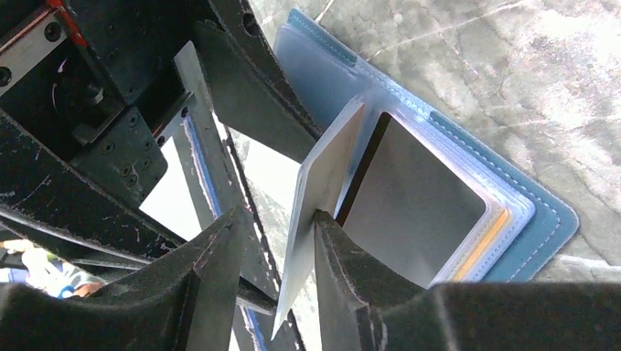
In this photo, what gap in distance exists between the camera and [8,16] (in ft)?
0.352

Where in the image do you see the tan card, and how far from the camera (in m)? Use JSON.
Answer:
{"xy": [322, 180], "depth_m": 0.152}

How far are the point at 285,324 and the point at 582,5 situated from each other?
0.818 feet

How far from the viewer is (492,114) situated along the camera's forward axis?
0.426 ft

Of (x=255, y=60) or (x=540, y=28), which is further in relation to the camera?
(x=255, y=60)

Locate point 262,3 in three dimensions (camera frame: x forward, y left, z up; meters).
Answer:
(0.228, 0.029, 0.101)

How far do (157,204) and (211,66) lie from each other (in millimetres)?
413

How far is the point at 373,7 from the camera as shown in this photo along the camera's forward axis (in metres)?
0.161

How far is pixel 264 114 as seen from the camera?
0.175 meters

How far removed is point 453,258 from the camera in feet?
0.490

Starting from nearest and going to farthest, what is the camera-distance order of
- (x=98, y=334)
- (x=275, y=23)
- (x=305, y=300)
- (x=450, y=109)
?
(x=98, y=334), (x=450, y=109), (x=275, y=23), (x=305, y=300)

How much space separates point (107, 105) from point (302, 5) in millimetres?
107

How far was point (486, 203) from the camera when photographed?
13.5 centimetres

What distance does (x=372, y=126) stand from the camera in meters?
0.170

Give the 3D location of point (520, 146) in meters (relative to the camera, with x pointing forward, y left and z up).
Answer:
(0.124, -0.064, 0.009)

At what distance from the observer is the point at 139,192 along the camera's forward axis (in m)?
0.176

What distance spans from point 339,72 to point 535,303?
0.158m

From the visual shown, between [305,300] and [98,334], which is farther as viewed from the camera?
[305,300]
